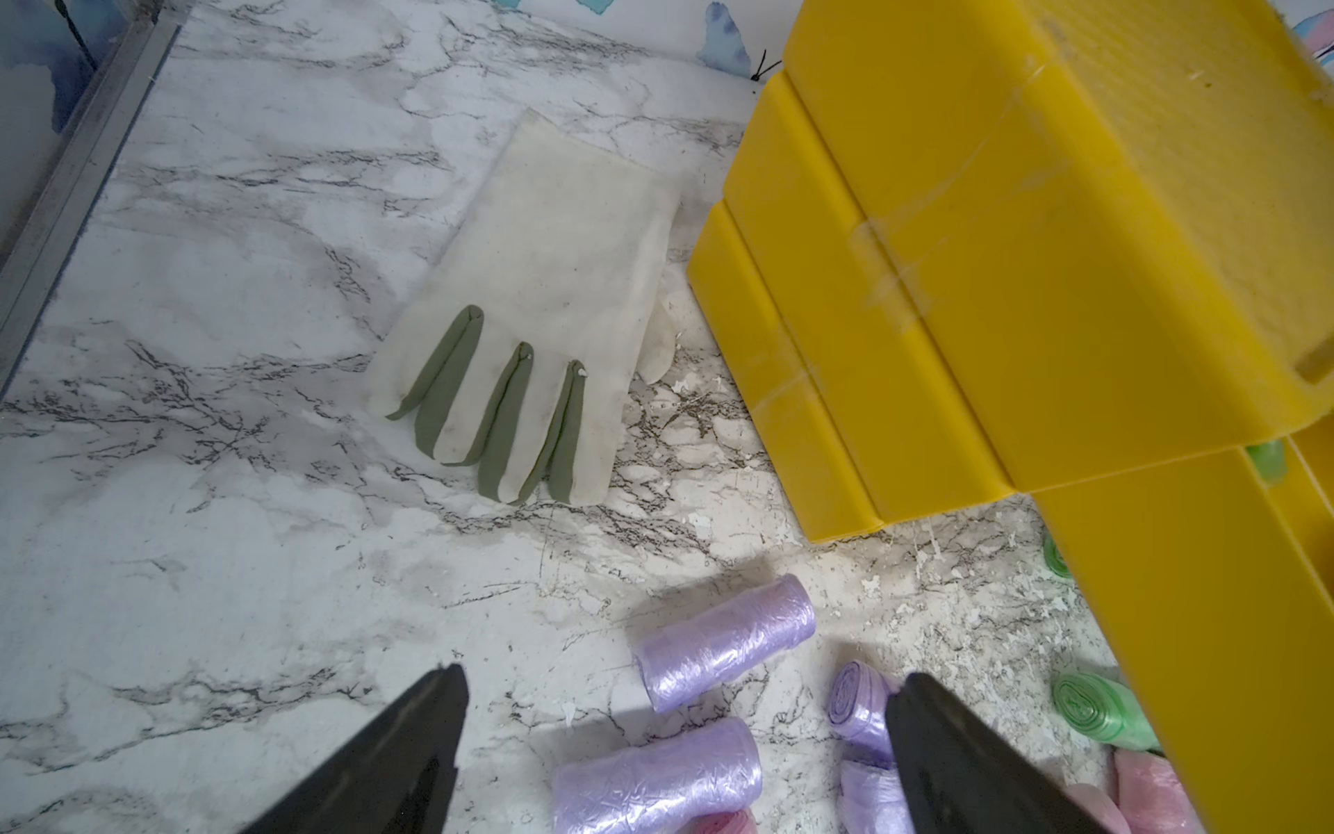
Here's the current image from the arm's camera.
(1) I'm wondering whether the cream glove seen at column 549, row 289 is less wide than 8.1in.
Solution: yes
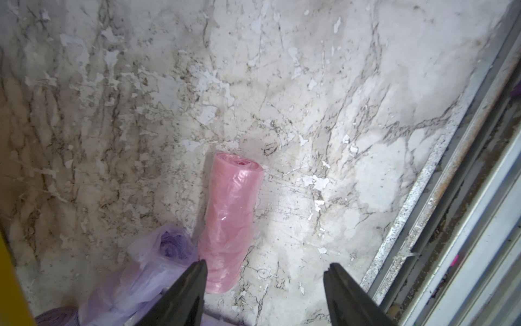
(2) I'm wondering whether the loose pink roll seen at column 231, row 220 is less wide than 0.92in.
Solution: no
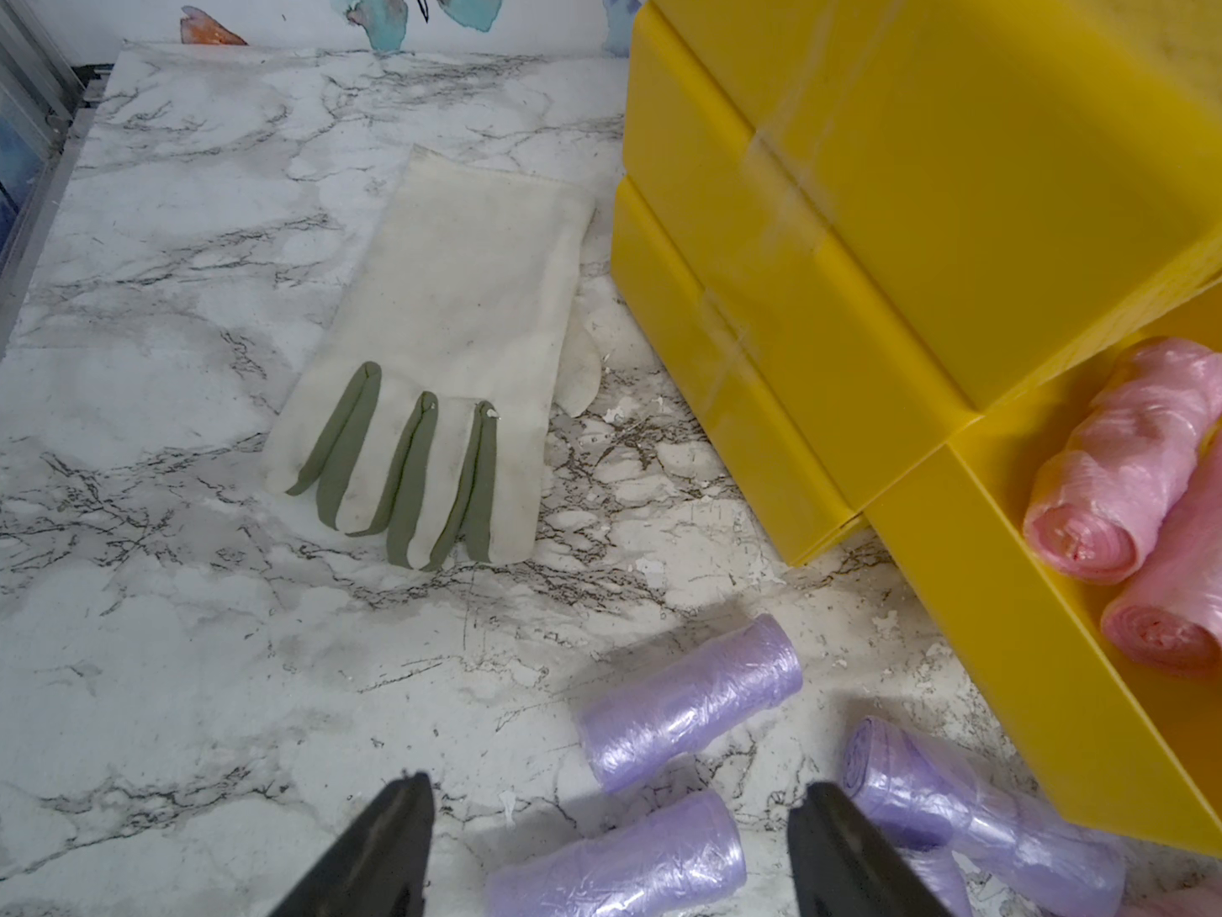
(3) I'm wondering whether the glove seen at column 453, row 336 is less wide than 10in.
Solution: yes
